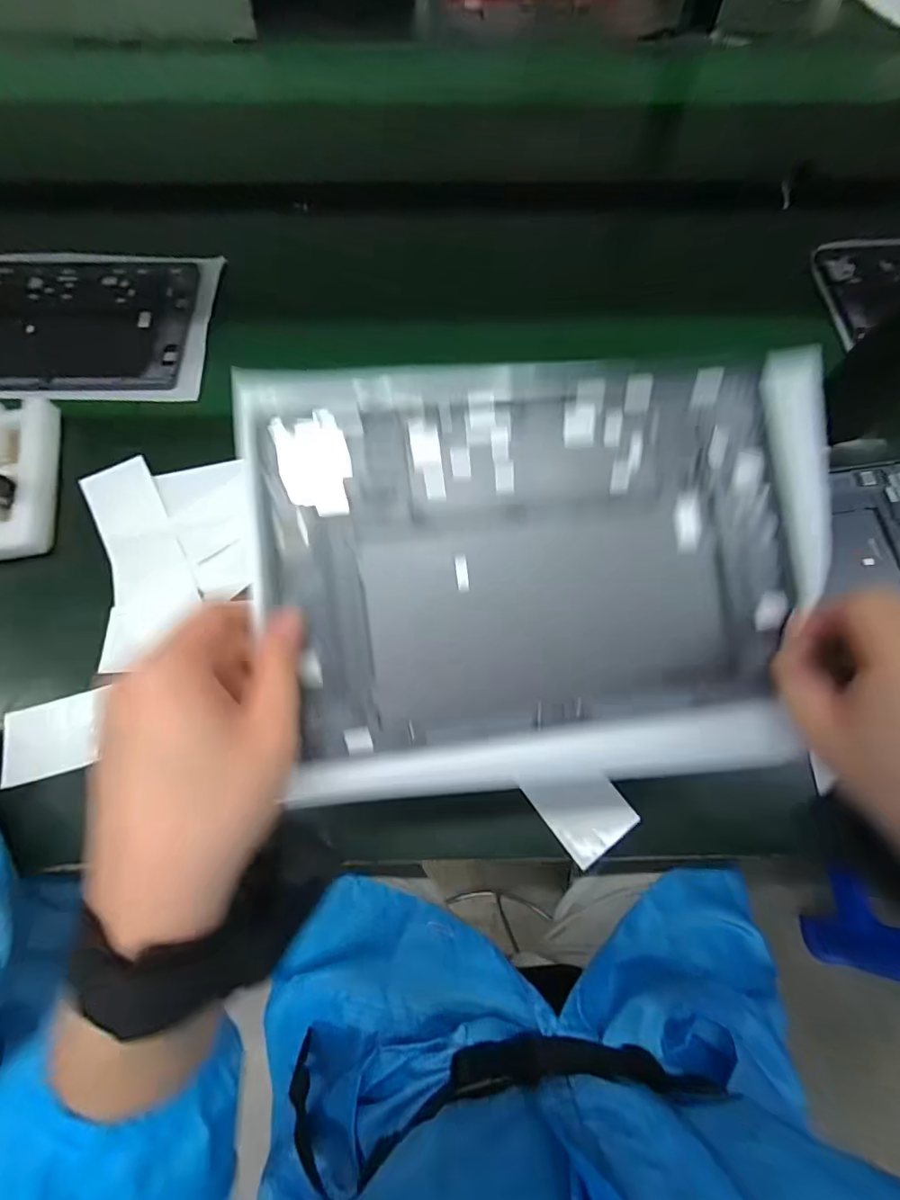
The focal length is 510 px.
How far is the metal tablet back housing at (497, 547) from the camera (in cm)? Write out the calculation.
Opposite edges: (255, 573), (828, 573)
Physical span ≈ 27.9 cm
Span in the image = 828 - 255 = 573 px
Depth = focal length × physical span / span in the image = 510 × 27.9 / 573 = 24.8 cm
